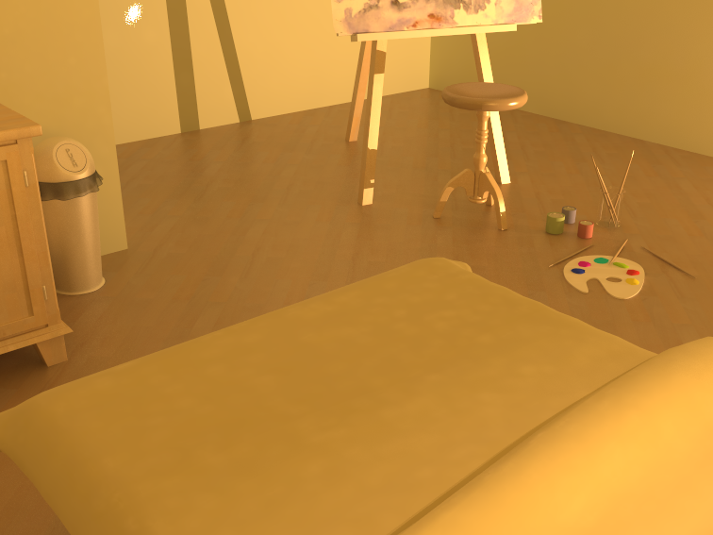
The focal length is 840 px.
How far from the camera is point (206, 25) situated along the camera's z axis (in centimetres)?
475

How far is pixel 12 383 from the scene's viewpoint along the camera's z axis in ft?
7.86

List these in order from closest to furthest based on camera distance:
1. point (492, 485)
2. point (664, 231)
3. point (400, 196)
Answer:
point (492, 485) < point (664, 231) < point (400, 196)

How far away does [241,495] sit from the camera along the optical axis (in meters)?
1.31

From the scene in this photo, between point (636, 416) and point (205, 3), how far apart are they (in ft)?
12.9

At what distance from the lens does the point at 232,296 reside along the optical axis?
291 cm

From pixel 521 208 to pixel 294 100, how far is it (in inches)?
82.0

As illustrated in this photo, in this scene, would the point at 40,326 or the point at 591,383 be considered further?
the point at 40,326

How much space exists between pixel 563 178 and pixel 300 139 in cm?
151

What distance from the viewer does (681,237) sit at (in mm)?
3437

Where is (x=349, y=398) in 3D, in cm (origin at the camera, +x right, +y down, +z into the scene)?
(-1, 25, 156)

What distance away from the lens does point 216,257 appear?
323 cm

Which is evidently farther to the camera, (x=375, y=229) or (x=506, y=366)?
(x=375, y=229)

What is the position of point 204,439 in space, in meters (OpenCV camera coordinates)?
(-0.26, 0.30, 1.45)

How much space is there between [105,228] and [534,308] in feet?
6.26

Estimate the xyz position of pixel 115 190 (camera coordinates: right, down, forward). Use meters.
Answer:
(-0.91, -0.29, 3.18)

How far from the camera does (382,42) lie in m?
3.64

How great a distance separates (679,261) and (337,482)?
7.52ft

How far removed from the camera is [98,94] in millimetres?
3022

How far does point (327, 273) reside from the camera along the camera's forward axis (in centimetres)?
310

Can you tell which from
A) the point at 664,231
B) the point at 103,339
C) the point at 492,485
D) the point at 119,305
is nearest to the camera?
the point at 492,485

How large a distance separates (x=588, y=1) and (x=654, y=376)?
383 cm

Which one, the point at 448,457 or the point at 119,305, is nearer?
the point at 448,457
